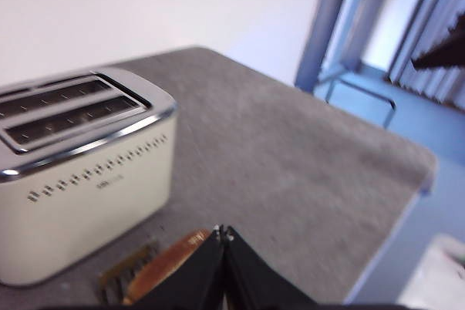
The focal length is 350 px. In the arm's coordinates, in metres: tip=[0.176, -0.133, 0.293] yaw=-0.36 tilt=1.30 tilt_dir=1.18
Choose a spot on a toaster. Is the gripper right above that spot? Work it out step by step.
Toaster: at (72, 176)
Going straight down, the gripper lands: below the image
Error right in the image: about -0.134 m
Error up in the image: about 0.180 m
Image right, in the arm's axes = (cos(yaw), sin(yaw)) = (cos(-0.36), sin(-0.36)) = (0.936, -0.352)
Image up, in the arm's axes = (-sin(yaw), cos(yaw)) = (0.352, 0.936)
Move = error right * image right + error up * image up = -0.134 * (0.936, -0.352) + 0.180 * (0.352, 0.936) = (-0.062, 0.216) m
New position = tip + move = (0.176, -0.133) + (-0.062, 0.216) = (0.114, 0.083) m
Length of the move = sqrt((-0.062)^2 + 0.216^2) = 0.225 m
Lined up (within 0.02 m)? 0.225 >= 0.02, so no
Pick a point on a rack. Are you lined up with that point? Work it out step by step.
Rack: at (126, 270)
Going straight down, the gripper lands: below the image
Error right in the image: about -0.089 m
Error up in the image: about 0.181 m
Image right, in the arm's axes = (cos(yaw), sin(yaw)) = (cos(-0.36), sin(-0.36)) = (0.936, -0.352)
Image up, in the arm's axes = (-sin(yaw), cos(yaw)) = (0.352, 0.936)
Move = error right * image right + error up * image up = -0.089 * (0.936, -0.352) + 0.181 * (0.352, 0.936) = (-0.020, 0.201) m
New position = tip + move = (0.176, -0.133) + (-0.020, 0.201) = (0.156, 0.068) m
Length of the move = sqrt((-0.020)^2 + 0.201^2) = 0.202 m
Lined up (within 0.02 m)? 0.202 >= 0.02, so no
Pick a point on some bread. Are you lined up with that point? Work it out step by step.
Bread: at (165, 264)
Going straight down, the gripper lands: below the image
Error right in the image: about -0.032 m
Error up in the image: about 0.095 m
Image right, in the arm's axes = (cos(yaw), sin(yaw)) = (cos(-0.36), sin(-0.36)) = (0.936, -0.352)
Image up, in the arm's axes = (-sin(yaw), cos(yaw)) = (0.352, 0.936)
Move = error right * image right + error up * image up = -0.032 * (0.936, -0.352) + 0.095 * (0.352, 0.936) = (0.003, 0.100) m
New position = tip + move = (0.176, -0.133) + (0.003, 0.100) = (0.179, -0.033) m
Length of the move = sqrt(0.003^2 + 0.100^2) = 0.100 m
Lined up (within 0.02 m)? 0.100 >= 0.02, so no
